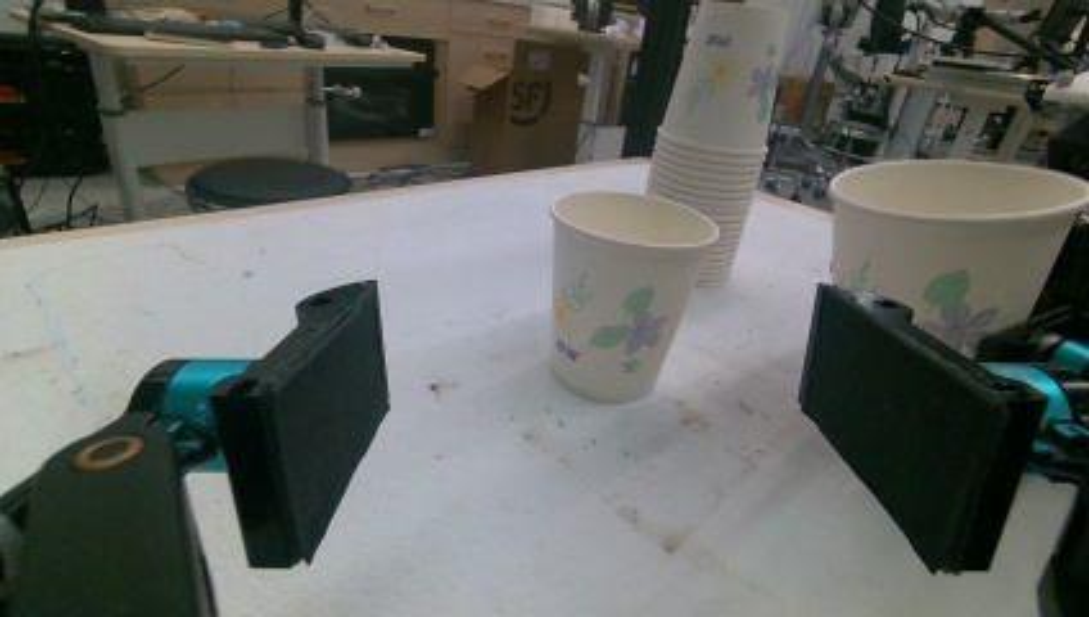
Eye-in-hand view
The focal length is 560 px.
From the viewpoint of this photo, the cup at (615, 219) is 27.4 cm away.
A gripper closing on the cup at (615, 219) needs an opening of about 5.7 cm.
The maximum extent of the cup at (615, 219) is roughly 9.8 cm.
